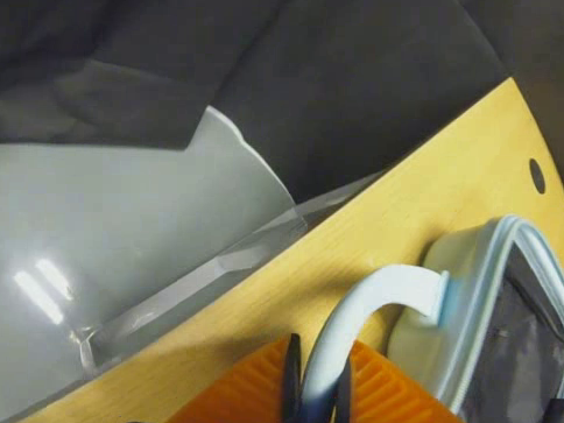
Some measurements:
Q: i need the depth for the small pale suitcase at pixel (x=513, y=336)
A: 0.208 meters
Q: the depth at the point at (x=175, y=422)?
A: 0.082 meters
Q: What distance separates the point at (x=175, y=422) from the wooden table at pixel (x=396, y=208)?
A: 0.182 meters
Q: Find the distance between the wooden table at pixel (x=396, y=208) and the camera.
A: 0.220 meters
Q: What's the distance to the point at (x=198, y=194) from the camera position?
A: 0.790 meters
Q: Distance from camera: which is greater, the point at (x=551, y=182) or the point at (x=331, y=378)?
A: the point at (x=551, y=182)
